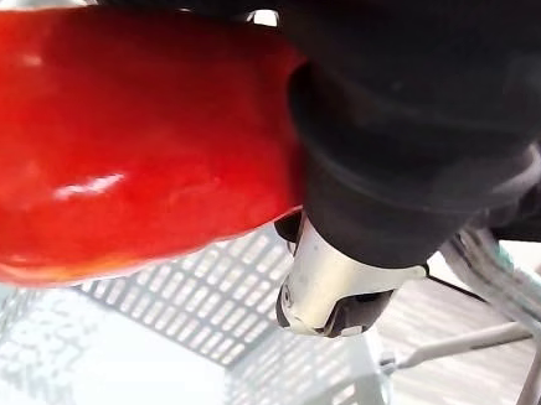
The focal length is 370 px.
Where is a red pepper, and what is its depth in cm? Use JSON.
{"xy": [80, 138], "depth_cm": 7.2}
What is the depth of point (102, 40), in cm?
7.4
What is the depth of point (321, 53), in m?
0.06
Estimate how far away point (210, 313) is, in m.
0.38
